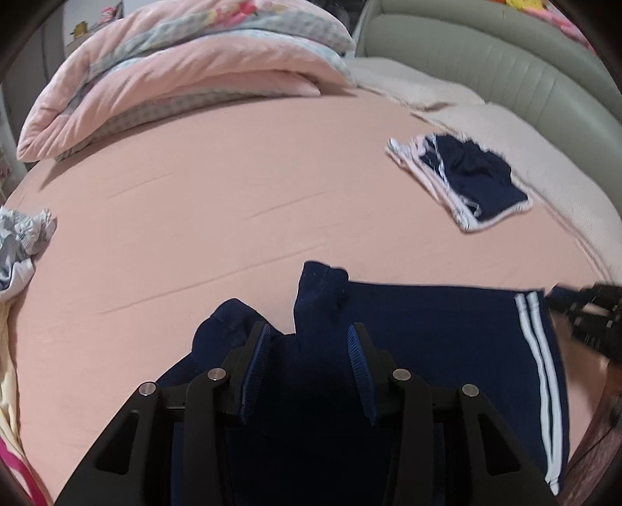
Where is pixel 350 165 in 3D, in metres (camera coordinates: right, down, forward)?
(0.052, -0.122, 0.274)

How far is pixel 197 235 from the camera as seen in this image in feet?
0.660

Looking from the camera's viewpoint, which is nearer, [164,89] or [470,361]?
[470,361]

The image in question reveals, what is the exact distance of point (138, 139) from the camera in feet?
1.170

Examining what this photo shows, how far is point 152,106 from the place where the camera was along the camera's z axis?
1.208 feet

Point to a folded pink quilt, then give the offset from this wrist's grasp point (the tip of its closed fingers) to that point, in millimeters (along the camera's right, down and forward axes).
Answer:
(183, 78), offset (-253, -412, 194)

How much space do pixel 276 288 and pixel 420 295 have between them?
0.357 ft

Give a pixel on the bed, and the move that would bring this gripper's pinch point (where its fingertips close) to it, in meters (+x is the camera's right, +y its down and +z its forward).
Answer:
(463,179), offset (0.196, -0.141, 0.111)

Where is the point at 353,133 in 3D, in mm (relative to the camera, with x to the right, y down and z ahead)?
(72, -208, 335)

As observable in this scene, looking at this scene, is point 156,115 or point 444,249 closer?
point 444,249

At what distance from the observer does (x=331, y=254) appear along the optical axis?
0.193 metres

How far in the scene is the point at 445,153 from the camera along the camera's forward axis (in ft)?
0.794

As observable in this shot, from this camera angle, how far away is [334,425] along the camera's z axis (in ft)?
0.363

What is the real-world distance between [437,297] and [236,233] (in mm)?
177

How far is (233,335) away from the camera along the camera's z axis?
0.468 ft

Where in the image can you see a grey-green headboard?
(505, 70)

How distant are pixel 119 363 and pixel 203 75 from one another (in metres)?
0.512

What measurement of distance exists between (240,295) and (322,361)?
76 mm

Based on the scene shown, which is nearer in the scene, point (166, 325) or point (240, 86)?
point (166, 325)

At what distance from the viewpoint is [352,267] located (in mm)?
186
